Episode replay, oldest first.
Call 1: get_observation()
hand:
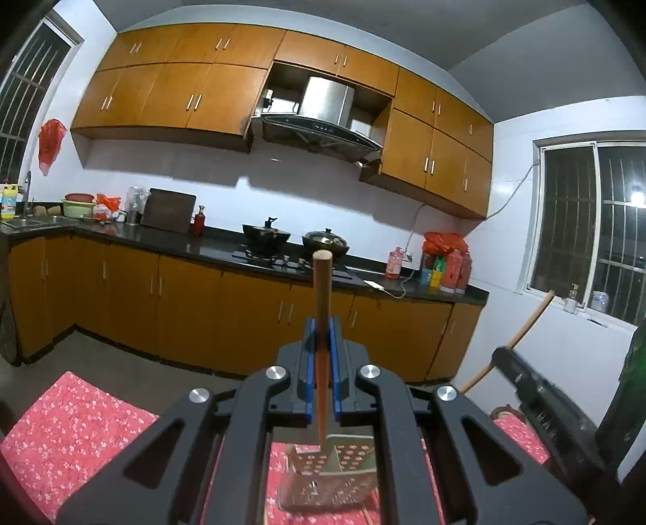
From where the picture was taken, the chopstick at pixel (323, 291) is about 0.10 metres away.
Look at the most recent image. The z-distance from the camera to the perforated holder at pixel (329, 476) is 0.21 metres.
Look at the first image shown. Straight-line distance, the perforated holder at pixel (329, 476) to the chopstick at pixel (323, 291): 0.26 metres.
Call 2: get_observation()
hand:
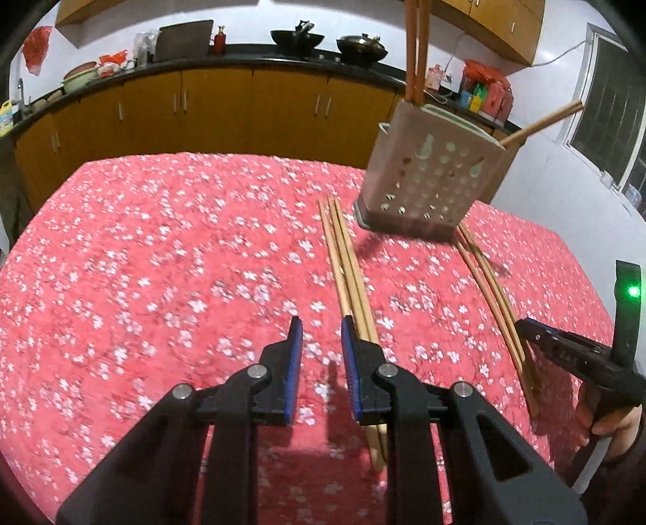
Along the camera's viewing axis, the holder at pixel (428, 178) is 0.22 metres out.
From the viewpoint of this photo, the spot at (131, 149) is 1.05 metres away.
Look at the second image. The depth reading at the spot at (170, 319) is 0.15 metres.
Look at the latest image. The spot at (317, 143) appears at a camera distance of 1.29 metres.
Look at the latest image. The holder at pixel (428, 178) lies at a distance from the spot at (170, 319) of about 0.26 metres.
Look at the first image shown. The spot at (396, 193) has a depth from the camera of 2.02 metres.
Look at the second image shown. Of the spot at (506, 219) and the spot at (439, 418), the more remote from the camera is the spot at (506, 219).
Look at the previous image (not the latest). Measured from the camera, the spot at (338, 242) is 1.60 metres away.
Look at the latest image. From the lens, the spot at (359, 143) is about 1.32 metres away.
